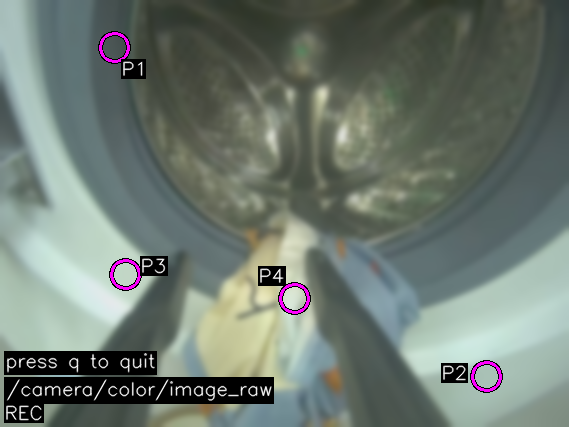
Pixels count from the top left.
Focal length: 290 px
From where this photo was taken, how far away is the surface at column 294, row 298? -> 22.2 centimeters
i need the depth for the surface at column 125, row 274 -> 22.6 centimeters
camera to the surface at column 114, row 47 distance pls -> 14.4 centimeters
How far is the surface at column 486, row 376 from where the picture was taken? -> 29.2 centimeters
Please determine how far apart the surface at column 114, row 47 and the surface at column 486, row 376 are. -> 40.3 centimeters
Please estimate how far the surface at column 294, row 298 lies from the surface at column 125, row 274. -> 13.9 centimeters
